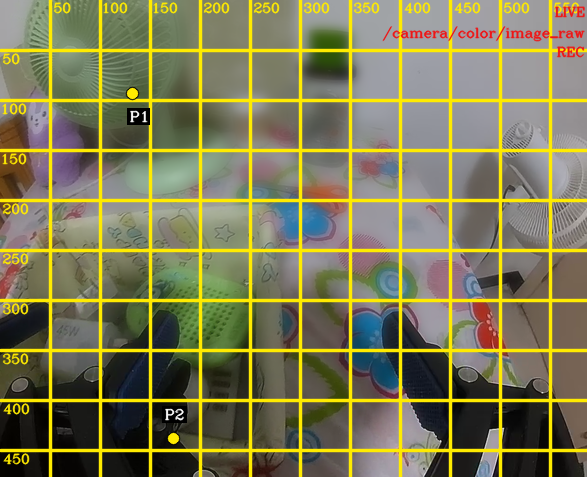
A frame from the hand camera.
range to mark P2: 77 mm.
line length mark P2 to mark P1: 294 mm.
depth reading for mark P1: 232 mm.
